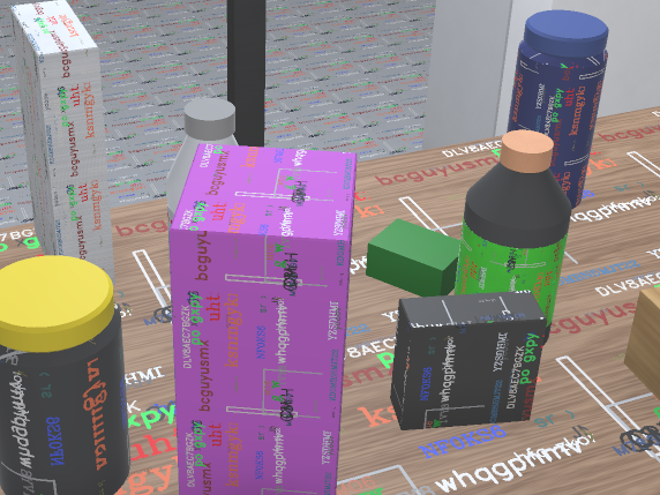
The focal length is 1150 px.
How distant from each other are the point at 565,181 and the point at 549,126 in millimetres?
49

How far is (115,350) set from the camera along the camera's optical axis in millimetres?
566

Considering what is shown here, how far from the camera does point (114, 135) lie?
2865mm

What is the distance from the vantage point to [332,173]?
478 mm

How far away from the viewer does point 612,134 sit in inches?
39.33

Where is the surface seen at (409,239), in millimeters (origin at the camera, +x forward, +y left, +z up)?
(792, -54, 6)

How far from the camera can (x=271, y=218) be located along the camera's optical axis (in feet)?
1.462

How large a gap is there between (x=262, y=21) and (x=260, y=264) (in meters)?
2.124

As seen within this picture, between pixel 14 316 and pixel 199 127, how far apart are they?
0.173 m

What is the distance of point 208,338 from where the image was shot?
1.518 feet

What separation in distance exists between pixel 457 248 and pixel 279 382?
1.099 feet

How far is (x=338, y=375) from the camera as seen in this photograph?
46.9 cm

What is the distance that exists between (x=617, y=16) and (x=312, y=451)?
202.7cm

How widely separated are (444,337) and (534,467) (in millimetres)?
90

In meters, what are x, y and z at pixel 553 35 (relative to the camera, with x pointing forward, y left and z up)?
(0.803, -0.154, 0.147)

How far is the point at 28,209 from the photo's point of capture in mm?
2549

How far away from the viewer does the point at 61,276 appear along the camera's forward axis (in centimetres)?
56.7

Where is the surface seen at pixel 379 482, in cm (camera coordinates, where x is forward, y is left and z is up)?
(63.0, -2.7, -12.8)
